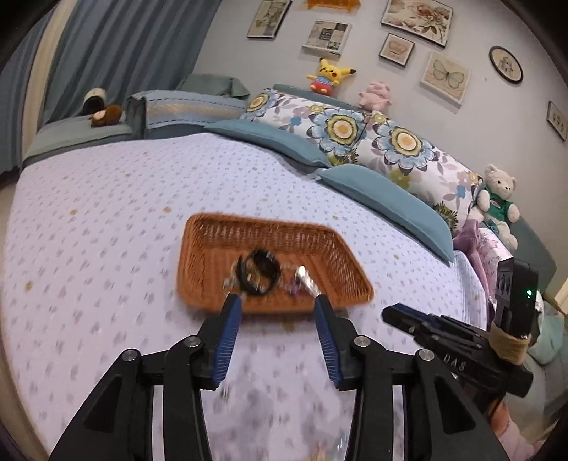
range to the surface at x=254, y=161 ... 81 centimeters
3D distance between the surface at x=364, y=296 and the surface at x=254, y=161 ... 68 centimeters
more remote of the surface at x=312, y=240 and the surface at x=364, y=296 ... the surface at x=312, y=240
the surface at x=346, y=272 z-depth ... 38 centimeters
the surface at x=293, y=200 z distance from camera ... 68 centimeters
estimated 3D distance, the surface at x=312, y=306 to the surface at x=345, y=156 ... 92 centimeters
